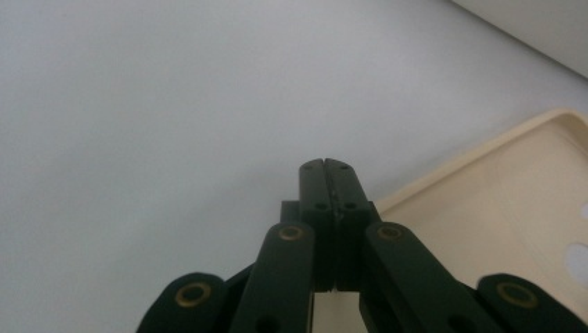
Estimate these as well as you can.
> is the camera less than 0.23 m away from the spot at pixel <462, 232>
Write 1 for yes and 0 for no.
1
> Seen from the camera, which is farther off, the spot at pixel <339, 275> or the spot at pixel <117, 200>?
The spot at pixel <117, 200>.
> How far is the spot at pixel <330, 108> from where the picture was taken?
About 0.134 m.
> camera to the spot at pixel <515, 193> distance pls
About 0.131 m.
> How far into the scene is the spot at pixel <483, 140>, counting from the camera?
About 0.138 m.
